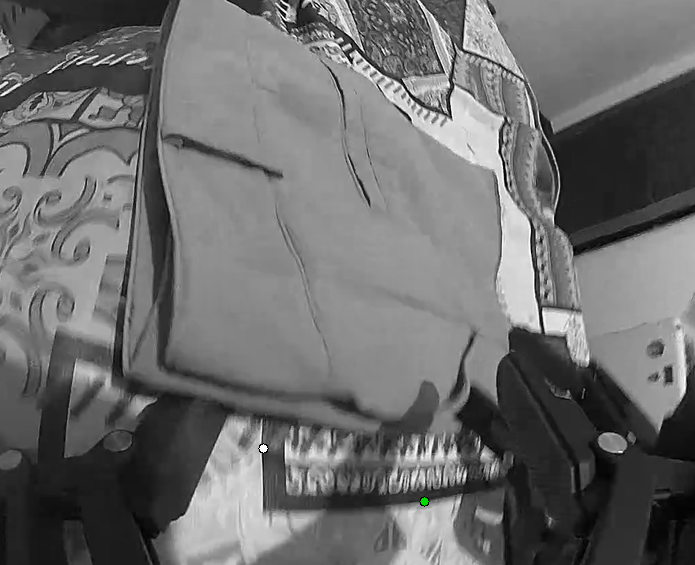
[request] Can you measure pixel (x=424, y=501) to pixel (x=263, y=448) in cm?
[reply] About 8 centimetres.
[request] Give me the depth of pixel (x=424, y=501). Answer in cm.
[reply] About 15 centimetres.
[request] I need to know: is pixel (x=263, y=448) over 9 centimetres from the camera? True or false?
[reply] True.
